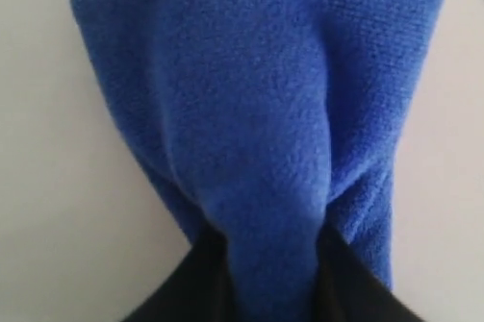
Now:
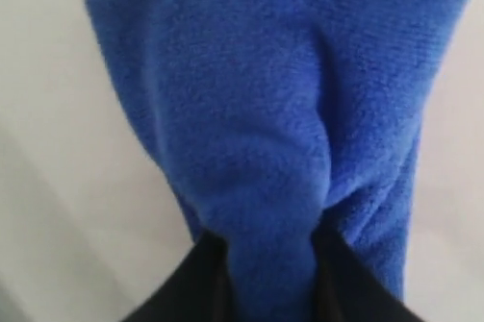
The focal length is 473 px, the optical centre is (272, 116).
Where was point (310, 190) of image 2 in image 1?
moved
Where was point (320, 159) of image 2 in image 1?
moved
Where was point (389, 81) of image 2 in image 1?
moved
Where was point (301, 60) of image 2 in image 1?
moved
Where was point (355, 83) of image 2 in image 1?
moved
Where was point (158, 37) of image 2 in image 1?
moved
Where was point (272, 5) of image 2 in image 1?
moved
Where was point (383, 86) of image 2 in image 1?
moved
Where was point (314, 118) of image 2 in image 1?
moved
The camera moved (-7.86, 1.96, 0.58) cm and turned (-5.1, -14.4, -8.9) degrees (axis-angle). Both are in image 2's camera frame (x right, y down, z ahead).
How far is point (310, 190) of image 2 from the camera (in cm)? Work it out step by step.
In image 1: it moved, so can't triangulate
Depth: about 8.9 cm
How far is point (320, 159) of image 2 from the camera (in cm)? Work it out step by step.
In image 1: it moved, so can't triangulate
Depth: about 9.2 cm
